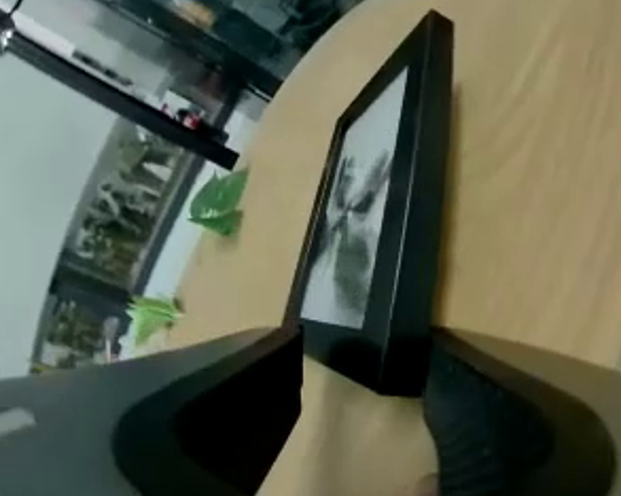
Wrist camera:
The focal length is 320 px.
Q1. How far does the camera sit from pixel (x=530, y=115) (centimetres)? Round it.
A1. It's about 10 centimetres away.

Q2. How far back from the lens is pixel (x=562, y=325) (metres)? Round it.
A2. Around 0.08 metres.

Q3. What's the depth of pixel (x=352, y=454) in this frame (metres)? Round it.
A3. About 0.13 metres from the camera.

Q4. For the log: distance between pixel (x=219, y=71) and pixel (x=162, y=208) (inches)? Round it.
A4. Around 38 inches.

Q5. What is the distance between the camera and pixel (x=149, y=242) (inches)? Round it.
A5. It's about 57 inches away.

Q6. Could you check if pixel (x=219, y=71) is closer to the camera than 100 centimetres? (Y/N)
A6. Y

